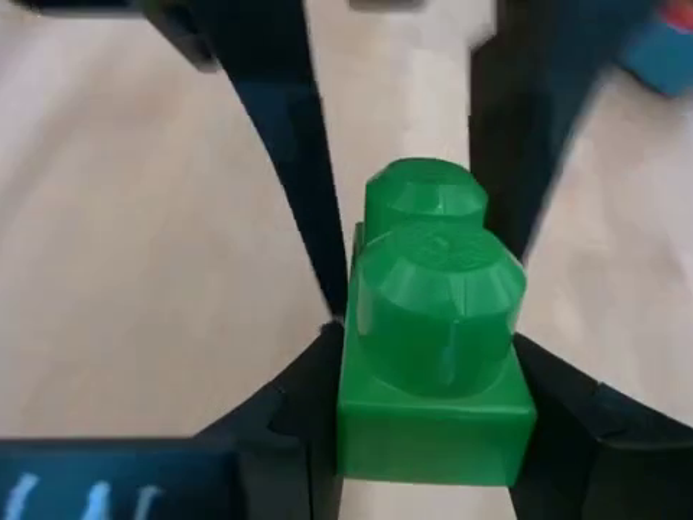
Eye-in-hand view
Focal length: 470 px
[INFO] camera depth of the spot at (124, 114): 10 inches
[INFO] lens-to-spot at (146, 402) distance: 7 inches
[INFO] line length the spot at (48, 369) to the spot at (119, 70): 7 inches
